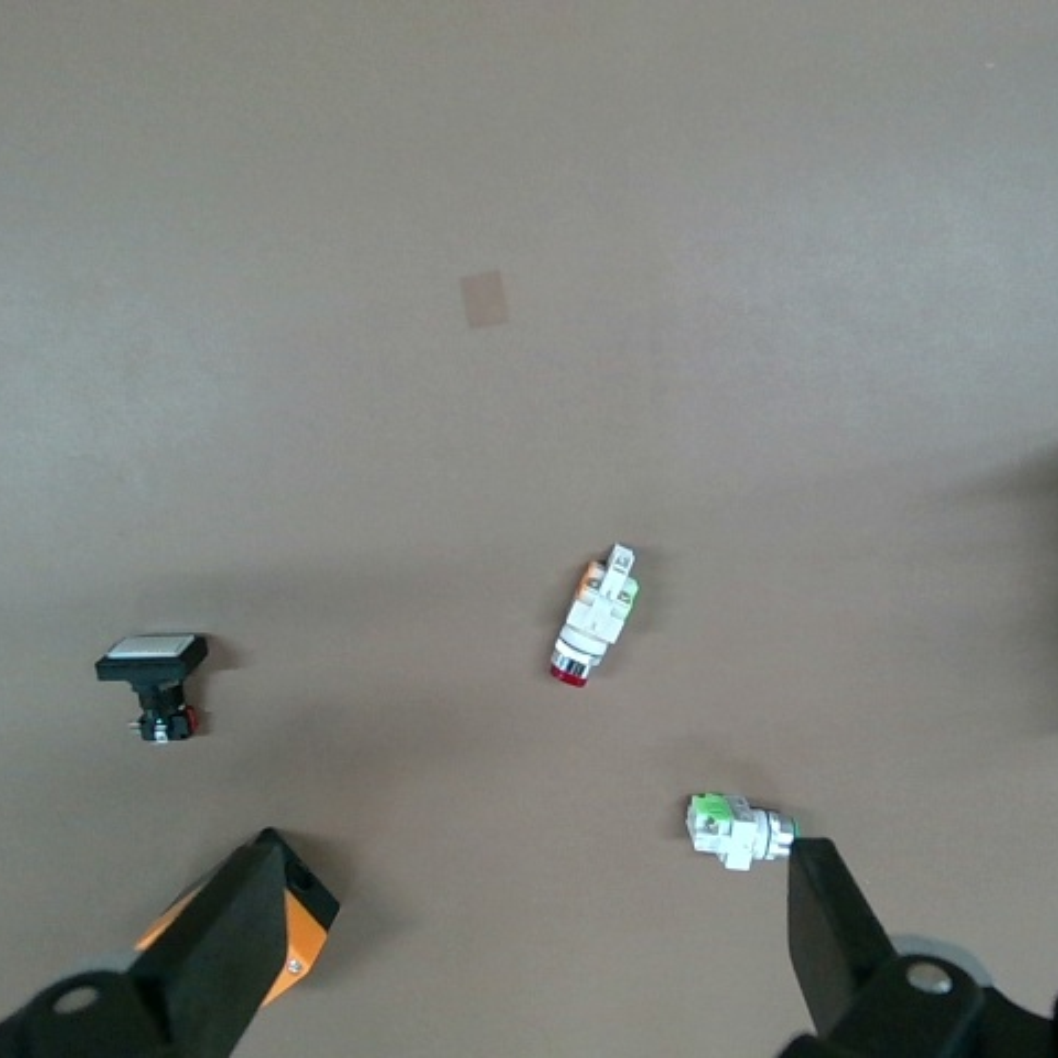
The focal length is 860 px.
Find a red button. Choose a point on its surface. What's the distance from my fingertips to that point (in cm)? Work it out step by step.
Where the fingertips would meet: pixel (541, 861), depth ~ 16.4 cm
Red button: pixel (594, 620), depth ~ 47.1 cm
Forward = object depth - fingertip depth = 47.1 - 16.4 = 30.7 cm
Right of the fingertips ~ 1.0 cm
Down from the fingertips ~ -1.7 cm
Distance = sqrt(forward**2 + right**2 + down**2) = sqrt(30.7**2 + 1.0**2 + (-1.7)**2) = 30.8 cm
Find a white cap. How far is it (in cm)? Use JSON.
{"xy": [153, 673], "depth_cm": 47.1}
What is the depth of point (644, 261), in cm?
47.8
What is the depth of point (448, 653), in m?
0.508
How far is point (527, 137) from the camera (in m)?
0.467
